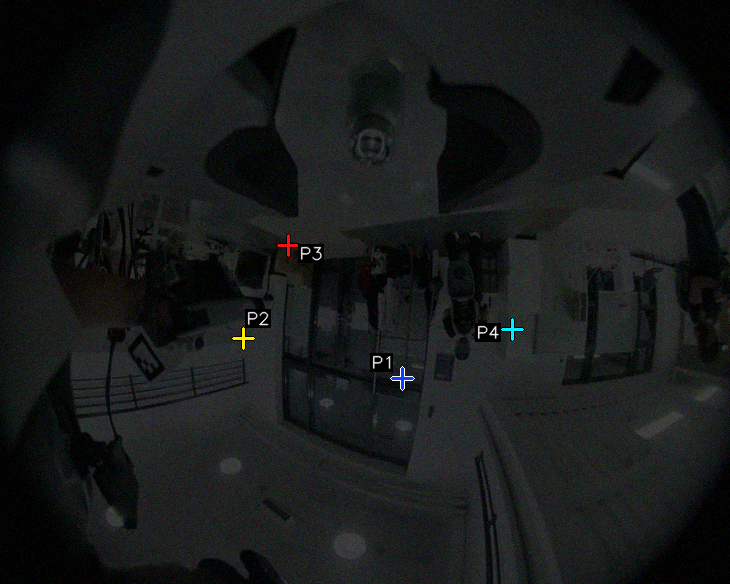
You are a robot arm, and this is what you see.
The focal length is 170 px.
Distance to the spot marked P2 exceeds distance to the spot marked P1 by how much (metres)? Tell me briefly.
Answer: Around 1.5 meters deeper.
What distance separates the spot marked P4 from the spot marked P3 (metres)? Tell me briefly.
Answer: Around 4.0 meters, point to point.
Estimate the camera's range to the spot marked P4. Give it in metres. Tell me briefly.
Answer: Approximately 1.9 meters.
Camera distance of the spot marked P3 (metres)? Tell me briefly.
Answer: Roughly 3.1 meters from the viewpoint.
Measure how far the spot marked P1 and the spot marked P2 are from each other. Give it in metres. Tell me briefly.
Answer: Approximately 4.7 meters.
